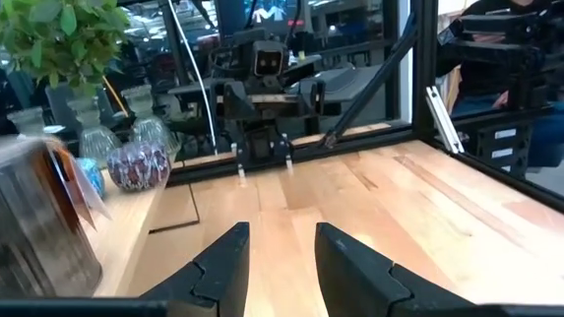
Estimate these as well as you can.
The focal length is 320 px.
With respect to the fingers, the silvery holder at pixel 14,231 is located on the left.
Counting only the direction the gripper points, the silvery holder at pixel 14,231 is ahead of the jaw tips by 3.4 centimeters.
